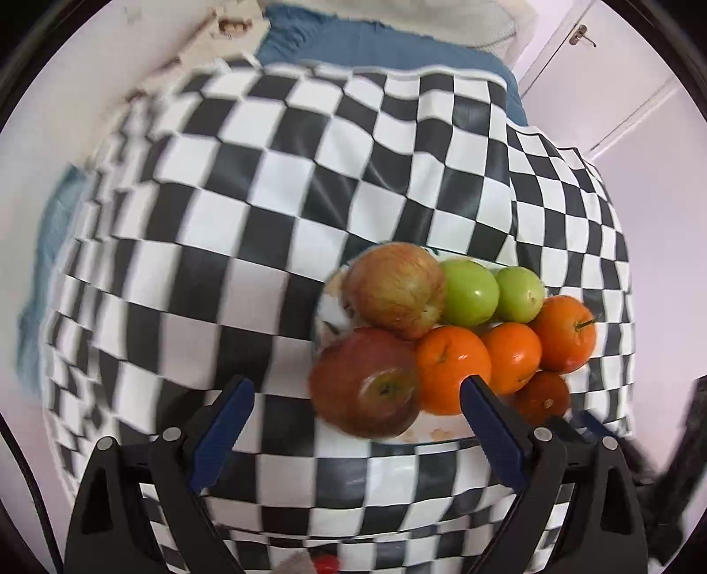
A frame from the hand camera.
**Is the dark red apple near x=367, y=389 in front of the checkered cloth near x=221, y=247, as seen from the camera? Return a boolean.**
true

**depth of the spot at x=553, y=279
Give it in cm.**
approx. 25.2 cm

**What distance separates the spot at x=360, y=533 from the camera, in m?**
approx. 0.169 m

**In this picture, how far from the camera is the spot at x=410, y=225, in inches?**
approx. 8.7 in

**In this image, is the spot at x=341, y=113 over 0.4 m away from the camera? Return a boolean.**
false

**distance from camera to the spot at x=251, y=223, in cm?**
approx. 17.8 cm

